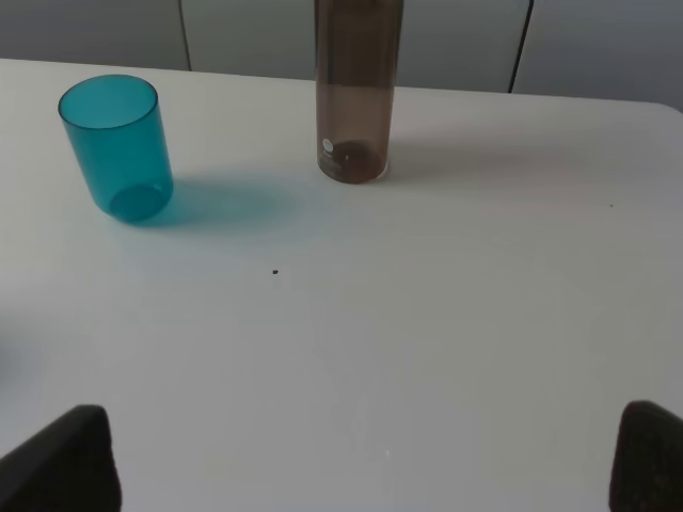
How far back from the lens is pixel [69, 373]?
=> ~432mm
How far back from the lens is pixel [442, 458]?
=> ~403mm
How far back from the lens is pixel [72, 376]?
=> ~431mm
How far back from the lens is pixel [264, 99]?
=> ~656mm
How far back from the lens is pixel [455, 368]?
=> ~446mm
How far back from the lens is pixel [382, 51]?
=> ~479mm
